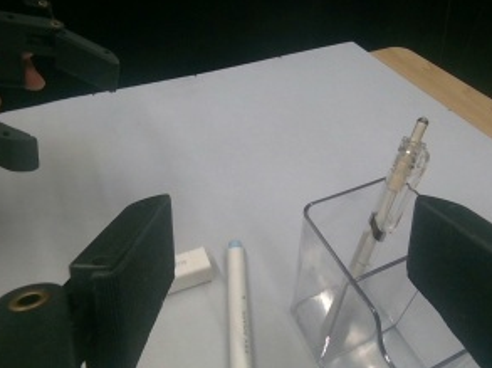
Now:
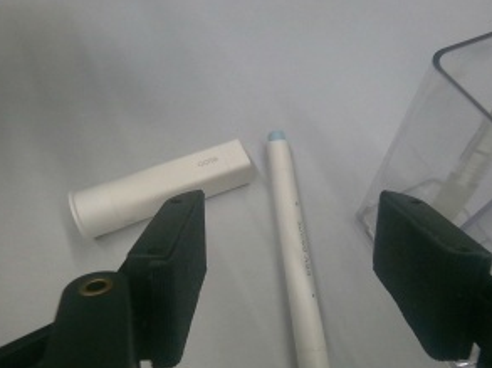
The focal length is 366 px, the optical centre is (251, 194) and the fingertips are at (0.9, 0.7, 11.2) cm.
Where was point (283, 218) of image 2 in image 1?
[232, 308]
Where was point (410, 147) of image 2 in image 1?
[309, 266]
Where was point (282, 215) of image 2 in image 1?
[232, 306]
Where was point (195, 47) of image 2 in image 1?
[182, 174]
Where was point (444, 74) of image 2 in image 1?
[308, 220]
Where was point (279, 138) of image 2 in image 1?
[236, 246]
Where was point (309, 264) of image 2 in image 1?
[249, 345]
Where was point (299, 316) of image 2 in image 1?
out of view
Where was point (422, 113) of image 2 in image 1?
[306, 242]
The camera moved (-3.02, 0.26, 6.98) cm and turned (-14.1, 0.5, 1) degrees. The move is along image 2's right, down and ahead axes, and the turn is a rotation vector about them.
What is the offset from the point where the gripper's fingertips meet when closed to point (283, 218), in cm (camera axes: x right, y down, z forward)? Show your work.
Same point in image 1: (232, 308)
Lens distortion: small
Corrected for the turn = (232, 308) rotated by (14.1, -0.5, -1) degrees = (231, 215)
Shift in x = 231 - 283 = -52 px
Pixels from centre = 231 - 251 = -20 px
Depth = (focal length * move right - pixels from centre * move ahead) / shift = (366 * (-3.02) - (-20) * 6.98) / (-52) = (-1105.32 - (-139.6)) / (-52) = -965.72 / (-52) = 18.6 cm
Right of the camera = (x - centre x) * depth / focal length = (283 - 251) * 18.6 / 366 = 1.6 cm
Down from the camera = (y - centre y) * depth / focal length = (218 - 194) * 18.6 / 366 = 1.2 cm
From the fingertips = (right, down, depth) - fingertips = (1.6, 1.2, 18.6) - (0.9, 0.7, 11.2) = (0.7, 0.5, 7.4) cm
Would closing now pinch that exact spot? no
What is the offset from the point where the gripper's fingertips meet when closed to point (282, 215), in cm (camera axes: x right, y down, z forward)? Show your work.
Same point in image 1: (232, 306)
Lens distortion: small
Corrected for the turn = (232, 306) rotated by (14.1, -0.5, -1) degrees = (231, 213)
Shift in x = 231 - 282 = -51 px
Pixels from centre = 231 - 251 = -20 px
Depth = (focal length * move right - pixels from centre * move ahead) / shift = (366 * (-3.02) - (-20) * 6.98) / (-51) = (-1105.32 - (-139.6)) / (-51) = -965.72 / (-51) = 18.9 cm
Right of the camera = (x - centre x) * depth / focal length = (282 - 251) * 18.9 / 366 = 1.6 cm
Down from the camera = (y - centre y) * depth / focal length = (215 - 194) * 18.9 / 366 = 1.1 cm
From the fingertips = (right, down, depth) - fingertips = (1.6, 1.1, 18.9) - (0.9, 0.7, 11.2) = (0.7, 0.4, 7.7) cm
Would closing now pinch that exact spot? no
